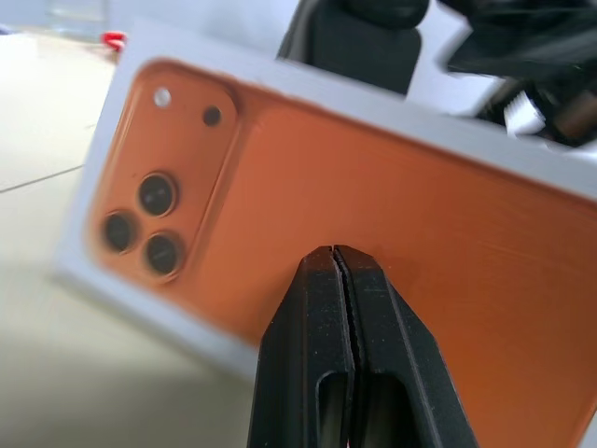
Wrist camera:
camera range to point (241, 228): 0.112 metres
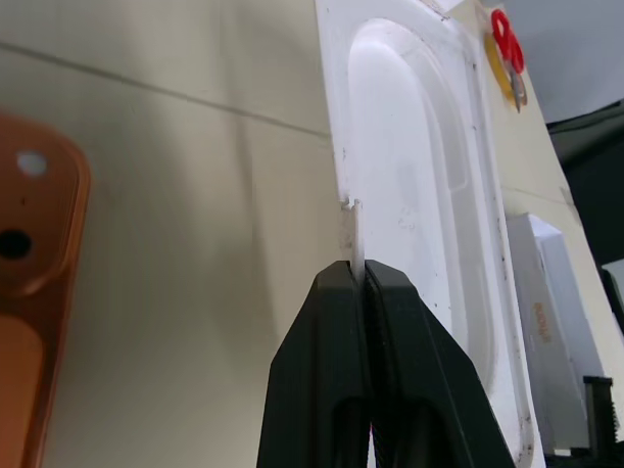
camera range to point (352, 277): 0.085 metres
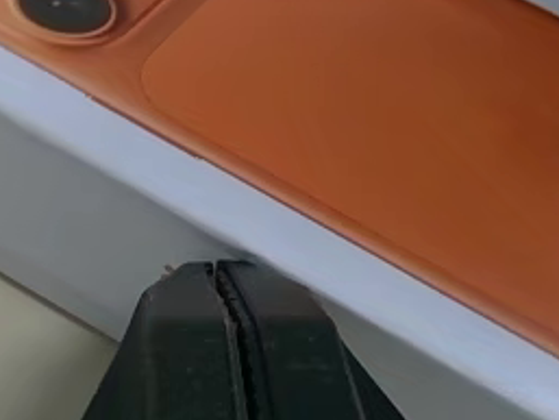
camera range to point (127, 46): 0.112 metres
